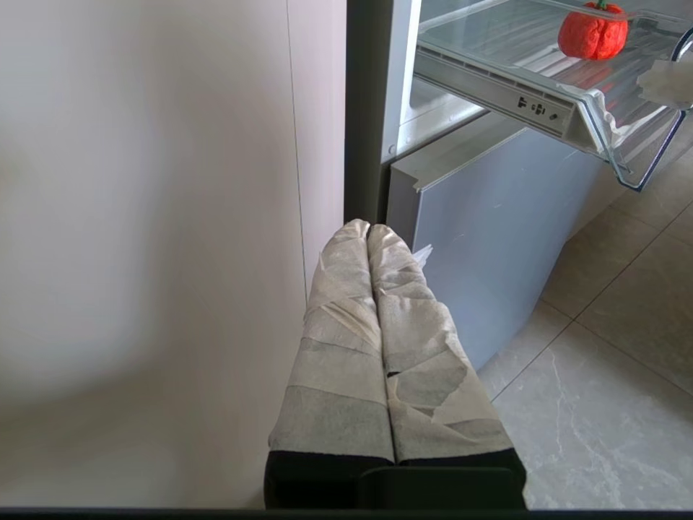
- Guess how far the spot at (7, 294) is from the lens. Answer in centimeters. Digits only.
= 34.5
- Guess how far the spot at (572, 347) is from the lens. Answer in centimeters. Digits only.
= 137.3
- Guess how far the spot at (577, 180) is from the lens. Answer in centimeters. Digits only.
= 93.8
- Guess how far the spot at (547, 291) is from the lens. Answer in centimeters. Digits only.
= 151.0
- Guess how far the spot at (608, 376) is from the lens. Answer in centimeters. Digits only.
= 131.1
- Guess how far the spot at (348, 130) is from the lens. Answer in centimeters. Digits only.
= 55.0
